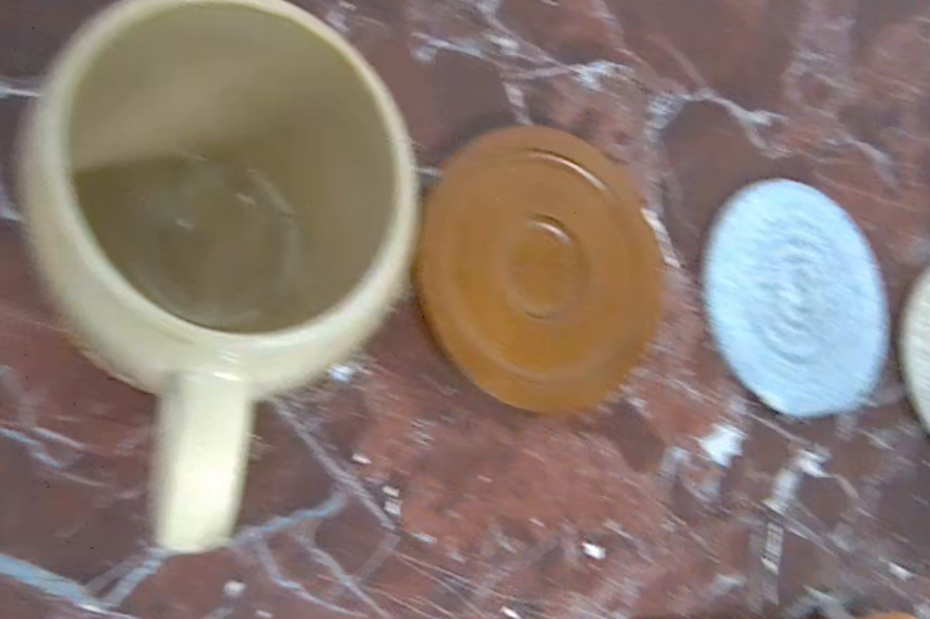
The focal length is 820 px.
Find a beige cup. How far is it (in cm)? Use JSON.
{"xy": [213, 176], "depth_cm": 28.3}
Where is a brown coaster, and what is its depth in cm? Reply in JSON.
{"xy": [539, 272], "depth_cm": 33.0}
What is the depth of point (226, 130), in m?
0.269
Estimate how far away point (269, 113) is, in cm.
25.4
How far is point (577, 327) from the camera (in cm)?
33.3
